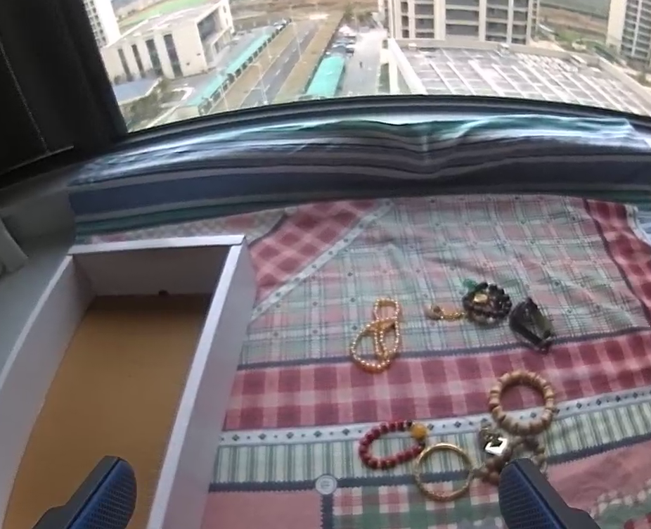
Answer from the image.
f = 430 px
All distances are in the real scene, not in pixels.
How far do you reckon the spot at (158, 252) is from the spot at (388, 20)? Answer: Approximately 23.6 inches
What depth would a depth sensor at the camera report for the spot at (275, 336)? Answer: Approximately 22.6 inches
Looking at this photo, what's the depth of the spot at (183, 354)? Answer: Approximately 22.2 inches
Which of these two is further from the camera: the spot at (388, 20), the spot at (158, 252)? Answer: The spot at (388, 20)
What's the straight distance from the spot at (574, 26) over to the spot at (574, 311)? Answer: Approximately 24.4 inches
